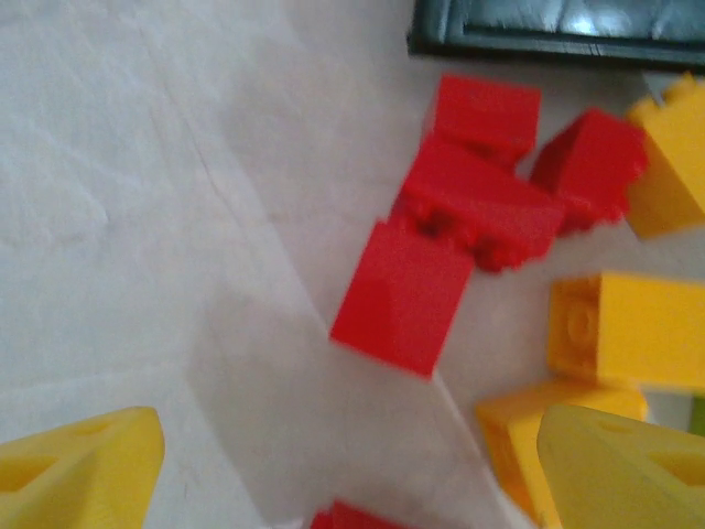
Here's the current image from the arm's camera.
If the red lego @ (402, 298) and the yellow brick @ (510, 418) swapped places, which way would the red lego @ (402, 298) have to move across the image, right or left? Answer: Right.
In image pixel coordinates, with x growing rightward, does the red lego @ (402, 298) have a larger x value than the yellow brick @ (510, 418)? Answer: No.
